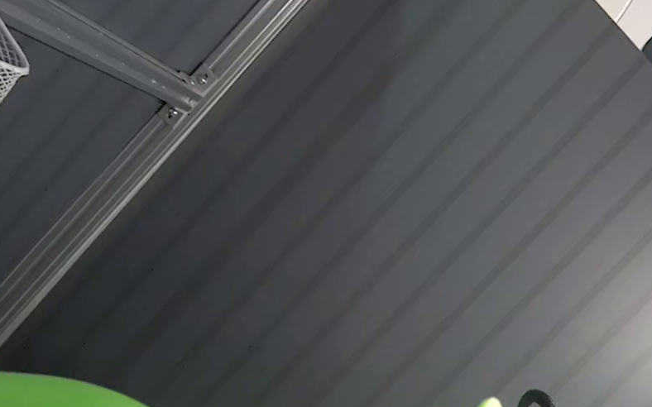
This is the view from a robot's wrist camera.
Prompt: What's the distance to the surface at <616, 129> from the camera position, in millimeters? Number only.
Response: 711

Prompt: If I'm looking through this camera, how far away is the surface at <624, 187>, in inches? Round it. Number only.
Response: 28

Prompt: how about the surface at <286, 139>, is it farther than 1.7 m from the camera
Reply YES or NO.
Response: NO

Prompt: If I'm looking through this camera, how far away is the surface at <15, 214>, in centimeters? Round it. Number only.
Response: 80

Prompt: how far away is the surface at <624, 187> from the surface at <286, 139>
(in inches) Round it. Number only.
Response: 19

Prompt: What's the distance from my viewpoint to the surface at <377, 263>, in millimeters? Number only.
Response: 789

